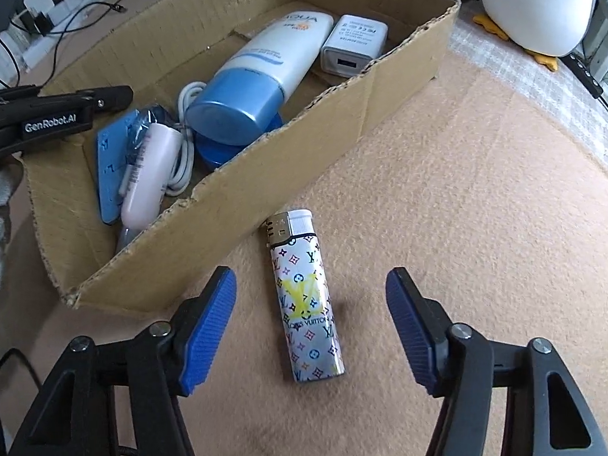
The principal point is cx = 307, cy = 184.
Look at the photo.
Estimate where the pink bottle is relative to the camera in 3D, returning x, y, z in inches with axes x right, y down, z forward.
[-3.1, -0.4, 5.1]

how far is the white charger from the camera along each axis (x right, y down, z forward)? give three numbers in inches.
[1.1, -3.7, 6.5]

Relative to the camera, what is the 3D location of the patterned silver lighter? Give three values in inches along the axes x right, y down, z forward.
[-0.1, 1.9, 5.0]

